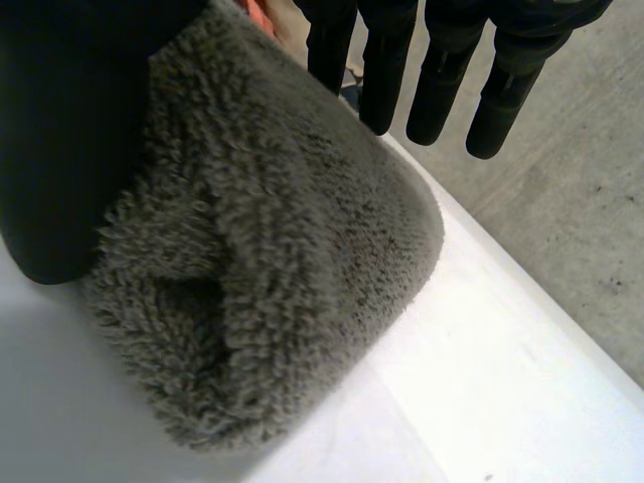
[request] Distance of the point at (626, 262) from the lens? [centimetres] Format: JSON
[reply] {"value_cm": 53.9}
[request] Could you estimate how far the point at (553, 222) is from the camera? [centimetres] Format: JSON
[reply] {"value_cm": 59.2}
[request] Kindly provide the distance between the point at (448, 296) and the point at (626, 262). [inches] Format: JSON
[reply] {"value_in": 16.9}
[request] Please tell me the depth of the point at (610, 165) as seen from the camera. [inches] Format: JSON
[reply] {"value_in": 21.8}
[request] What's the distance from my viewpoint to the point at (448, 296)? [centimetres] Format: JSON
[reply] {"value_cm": 27.1}
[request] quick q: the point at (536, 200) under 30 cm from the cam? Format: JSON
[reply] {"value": false}
